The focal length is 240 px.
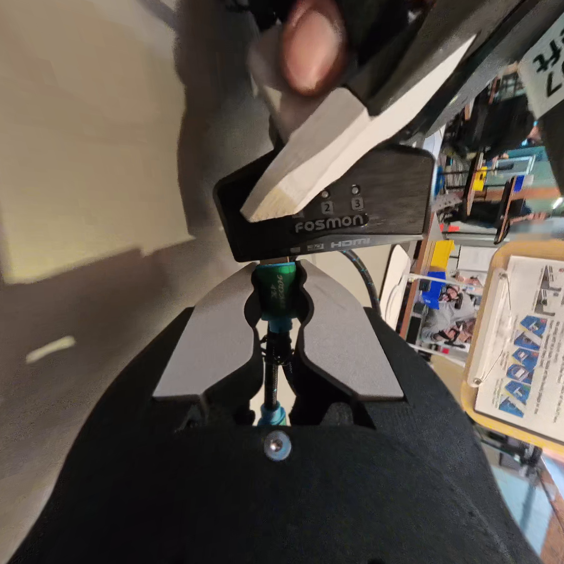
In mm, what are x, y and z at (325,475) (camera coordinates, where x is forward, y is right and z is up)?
(46, 8, -37)

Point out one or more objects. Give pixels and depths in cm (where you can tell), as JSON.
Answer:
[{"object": "printed sheet", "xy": [537, 305], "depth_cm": 39.8}, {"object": "yellow bin", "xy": [442, 255], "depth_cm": 172.3}, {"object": "wire clip", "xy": [503, 323]}, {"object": "light wooden board", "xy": [482, 305], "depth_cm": 42.9}, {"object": "blue bin", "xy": [435, 294], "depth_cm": 166.1}]

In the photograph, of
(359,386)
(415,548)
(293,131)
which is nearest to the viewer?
(415,548)

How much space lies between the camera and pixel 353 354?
7.5cm

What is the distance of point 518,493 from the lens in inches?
184.17

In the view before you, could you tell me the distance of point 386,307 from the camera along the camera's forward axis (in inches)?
17.95

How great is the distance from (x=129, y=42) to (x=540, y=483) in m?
7.696

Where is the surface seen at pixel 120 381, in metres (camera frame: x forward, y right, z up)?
(0.067, -0.046, -0.028)

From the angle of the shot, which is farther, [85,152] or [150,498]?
[85,152]

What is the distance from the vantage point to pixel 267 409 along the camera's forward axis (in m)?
0.120

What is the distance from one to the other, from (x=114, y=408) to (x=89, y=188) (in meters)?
0.088

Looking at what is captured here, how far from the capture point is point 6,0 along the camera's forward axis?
0.074 metres

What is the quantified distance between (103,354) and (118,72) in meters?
0.123

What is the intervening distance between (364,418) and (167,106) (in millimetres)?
151

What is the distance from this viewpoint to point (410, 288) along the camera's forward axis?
65.20 inches

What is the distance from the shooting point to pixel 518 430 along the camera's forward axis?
0.394 meters

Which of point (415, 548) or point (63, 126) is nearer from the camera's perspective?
point (415, 548)

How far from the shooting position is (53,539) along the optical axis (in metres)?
0.041
